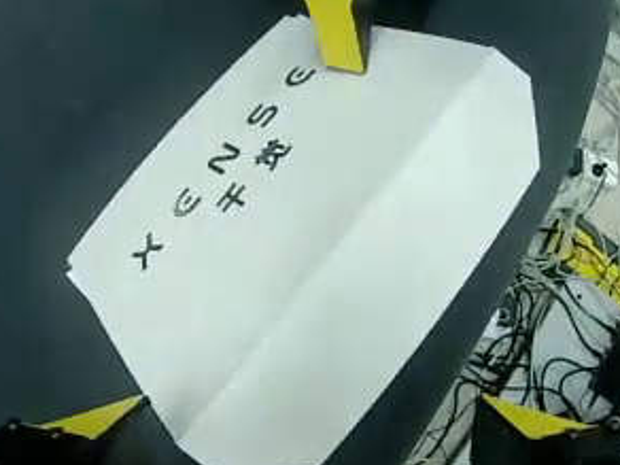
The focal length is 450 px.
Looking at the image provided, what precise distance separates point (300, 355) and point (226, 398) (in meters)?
0.027

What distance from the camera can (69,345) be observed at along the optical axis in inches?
10.04

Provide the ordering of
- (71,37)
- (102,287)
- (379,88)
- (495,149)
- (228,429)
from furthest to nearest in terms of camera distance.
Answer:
1. (71,37)
2. (102,287)
3. (379,88)
4. (495,149)
5. (228,429)

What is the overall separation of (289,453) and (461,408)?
904mm

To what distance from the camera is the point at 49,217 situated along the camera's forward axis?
0.912 feet

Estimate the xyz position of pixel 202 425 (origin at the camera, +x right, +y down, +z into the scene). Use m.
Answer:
(-0.035, 0.062, 0.132)

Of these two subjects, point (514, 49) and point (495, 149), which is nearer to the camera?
point (495, 149)

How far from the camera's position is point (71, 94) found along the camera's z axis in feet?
0.990

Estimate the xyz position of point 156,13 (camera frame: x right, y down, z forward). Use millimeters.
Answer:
(-123, -176, 313)

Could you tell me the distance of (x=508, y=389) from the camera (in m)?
0.851

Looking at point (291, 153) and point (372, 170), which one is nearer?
point (372, 170)

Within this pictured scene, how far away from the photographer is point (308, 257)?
144mm

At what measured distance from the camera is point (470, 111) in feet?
0.498

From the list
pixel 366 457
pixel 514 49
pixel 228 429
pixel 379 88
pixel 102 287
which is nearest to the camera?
pixel 228 429

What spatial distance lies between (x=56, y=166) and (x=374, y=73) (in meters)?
0.238

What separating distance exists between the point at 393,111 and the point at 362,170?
2.9 centimetres

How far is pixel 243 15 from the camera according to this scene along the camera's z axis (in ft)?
1.000

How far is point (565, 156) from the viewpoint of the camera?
26.0 centimetres

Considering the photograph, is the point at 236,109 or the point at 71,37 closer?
the point at 236,109

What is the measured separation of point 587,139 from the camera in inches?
41.37

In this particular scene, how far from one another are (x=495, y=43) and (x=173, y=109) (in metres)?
0.233

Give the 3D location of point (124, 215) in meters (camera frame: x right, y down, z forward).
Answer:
(-0.096, -0.009, 0.218)

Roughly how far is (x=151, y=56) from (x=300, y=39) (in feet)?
0.453
